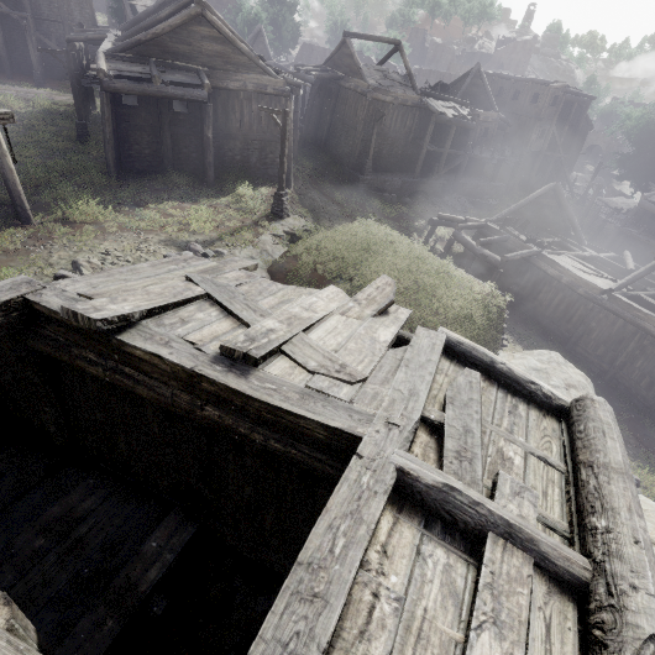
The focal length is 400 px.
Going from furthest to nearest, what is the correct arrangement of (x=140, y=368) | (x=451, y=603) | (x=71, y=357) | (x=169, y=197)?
(x=169, y=197) → (x=71, y=357) → (x=140, y=368) → (x=451, y=603)

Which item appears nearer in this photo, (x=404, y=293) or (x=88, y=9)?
(x=404, y=293)

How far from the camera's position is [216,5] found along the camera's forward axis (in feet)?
196

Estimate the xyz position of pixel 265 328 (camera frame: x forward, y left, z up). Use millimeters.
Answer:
(4717, 726, -14)

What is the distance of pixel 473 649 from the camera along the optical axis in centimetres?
249

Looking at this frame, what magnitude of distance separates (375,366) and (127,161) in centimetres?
2314

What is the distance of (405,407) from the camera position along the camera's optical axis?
3876 mm

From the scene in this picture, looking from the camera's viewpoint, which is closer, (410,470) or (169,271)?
(410,470)

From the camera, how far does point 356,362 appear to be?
4.59 m

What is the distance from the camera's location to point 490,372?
492cm

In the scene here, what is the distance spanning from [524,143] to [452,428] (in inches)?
1743

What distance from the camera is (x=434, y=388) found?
445 centimetres

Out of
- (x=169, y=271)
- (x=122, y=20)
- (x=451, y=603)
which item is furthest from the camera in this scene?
(x=122, y=20)

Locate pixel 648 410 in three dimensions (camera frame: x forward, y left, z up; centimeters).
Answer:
(1741, -1482, -386)

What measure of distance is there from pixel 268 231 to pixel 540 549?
1762 cm

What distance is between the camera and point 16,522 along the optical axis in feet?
18.4

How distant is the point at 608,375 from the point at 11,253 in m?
25.3

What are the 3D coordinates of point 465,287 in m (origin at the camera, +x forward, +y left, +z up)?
(16.70, -5.93, 1.70)

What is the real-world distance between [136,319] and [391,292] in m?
3.68

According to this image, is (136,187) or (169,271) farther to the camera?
(136,187)

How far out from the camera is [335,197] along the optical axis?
97.8ft

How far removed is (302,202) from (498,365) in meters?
24.1

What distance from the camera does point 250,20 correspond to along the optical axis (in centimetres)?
5606
